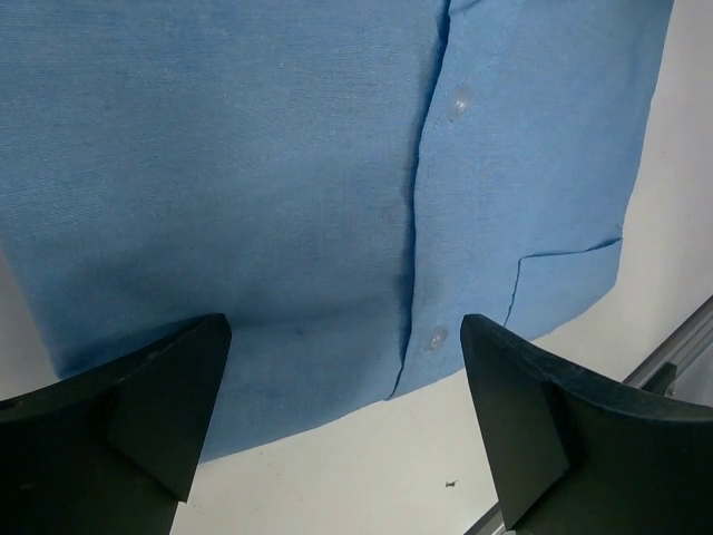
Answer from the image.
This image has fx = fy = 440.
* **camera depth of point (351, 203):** 15.4cm
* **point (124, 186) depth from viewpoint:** 11.4cm
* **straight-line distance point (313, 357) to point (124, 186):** 9.1cm
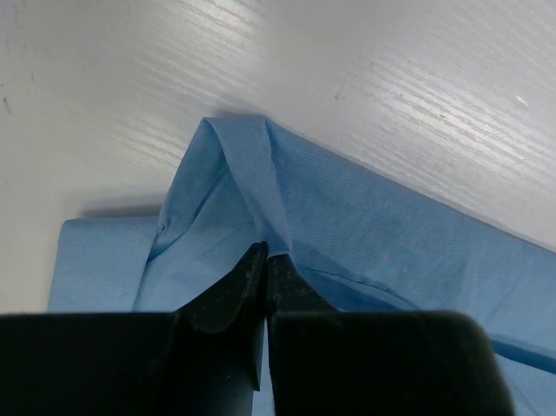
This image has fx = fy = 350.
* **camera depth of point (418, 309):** 16.5cm
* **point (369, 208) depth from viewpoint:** 14.7cm
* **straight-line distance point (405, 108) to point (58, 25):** 13.4cm
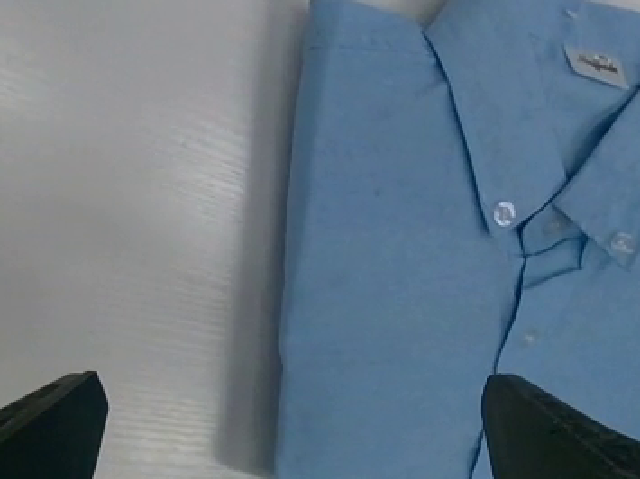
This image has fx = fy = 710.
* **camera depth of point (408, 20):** 31.1cm
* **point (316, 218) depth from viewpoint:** 30.4cm
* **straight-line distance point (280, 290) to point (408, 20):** 13.1cm
